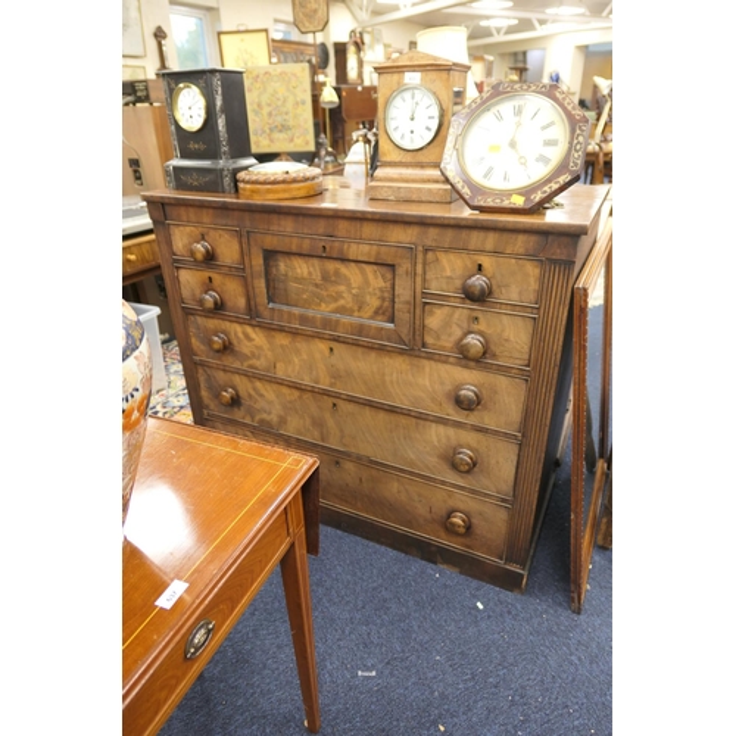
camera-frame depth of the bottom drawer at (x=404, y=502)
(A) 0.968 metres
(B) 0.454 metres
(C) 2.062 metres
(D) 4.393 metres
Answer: C
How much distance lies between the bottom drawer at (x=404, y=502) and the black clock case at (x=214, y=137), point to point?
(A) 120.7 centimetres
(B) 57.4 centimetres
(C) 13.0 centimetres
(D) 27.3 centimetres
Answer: A
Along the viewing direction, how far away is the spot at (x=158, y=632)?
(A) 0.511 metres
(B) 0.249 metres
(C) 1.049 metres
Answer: C
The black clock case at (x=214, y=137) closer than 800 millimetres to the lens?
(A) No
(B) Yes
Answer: A
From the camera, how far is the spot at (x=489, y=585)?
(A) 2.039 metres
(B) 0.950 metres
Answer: A
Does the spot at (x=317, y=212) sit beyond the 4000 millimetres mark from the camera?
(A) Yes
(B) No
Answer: B
